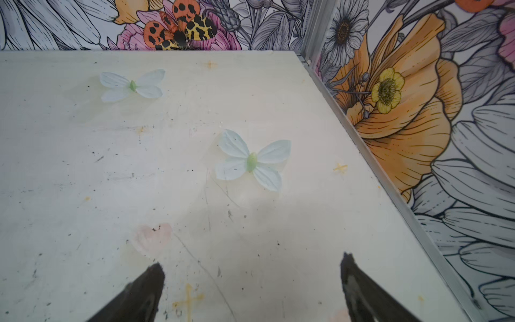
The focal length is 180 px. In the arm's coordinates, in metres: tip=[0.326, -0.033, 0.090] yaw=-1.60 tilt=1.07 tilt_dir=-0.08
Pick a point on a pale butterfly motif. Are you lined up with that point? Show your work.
Pale butterfly motif: pixel (244, 161)
Where the gripper would land if it went straight down: (243, 284)
Error right in the picture ≈ -0.002 m
Error up in the picture ≈ 0.131 m
Picture right, in the arm's axes = (cos(yaw), sin(yaw)) = (cos(-1.60), sin(-1.60)) = (-0.029, -1.000)
Picture up, in the arm's axes = (-sin(yaw), cos(yaw)) = (1.000, -0.029)
Move = error right · picture right + error up · picture up = -0.002 · (-0.029, -1.000) + 0.131 · (1.000, -0.029) = (0.131, -0.002) m
New position = tip + move = (0.326, -0.033) + (0.131, -0.002) = (0.457, -0.035) m
Distance to move = √(0.131² + (-0.002)²) = 0.131 m
Lined up (within 0.02 m)? 0.131 ≥ 0.02, so no
